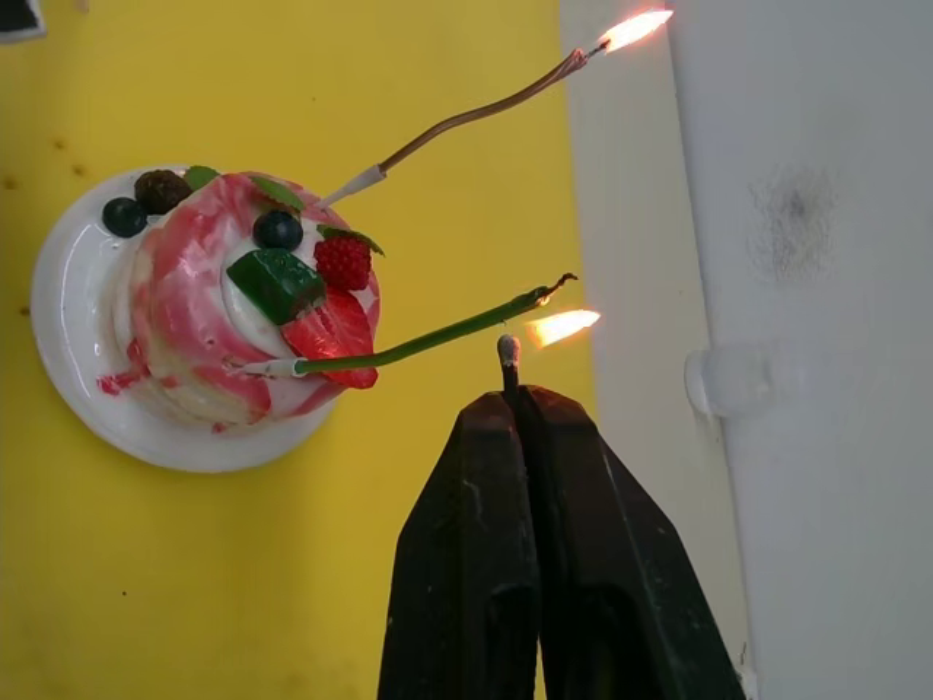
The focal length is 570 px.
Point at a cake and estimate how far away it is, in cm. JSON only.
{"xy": [185, 324], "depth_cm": 16.6}
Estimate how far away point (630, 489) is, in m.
0.07
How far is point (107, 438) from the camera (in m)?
0.19
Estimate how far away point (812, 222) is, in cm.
59.3
